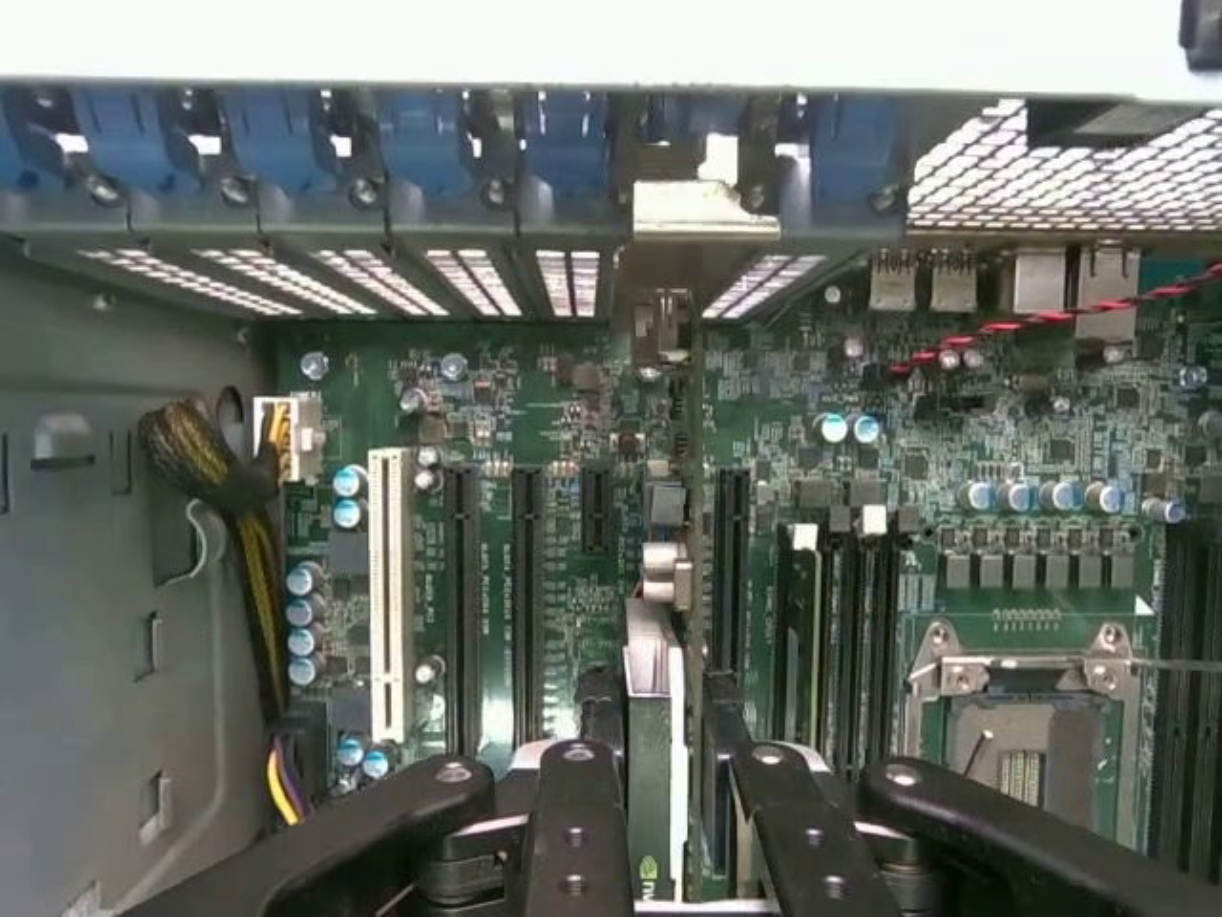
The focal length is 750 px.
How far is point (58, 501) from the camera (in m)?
0.143
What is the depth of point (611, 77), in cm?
7.8
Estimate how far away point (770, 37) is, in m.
0.077
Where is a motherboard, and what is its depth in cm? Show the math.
Pixel: (936, 514)
Edge pixels: (285, 512), (1184, 572)
Apparent size = sqrt((1184 - 285)**2 + (572 - 512)**2) = 901 px
Real size ~ 28.0 cm
Distance from the camera = focal length * real size / apparent size = 750 * 28.0 / 901 = 23.3 cm
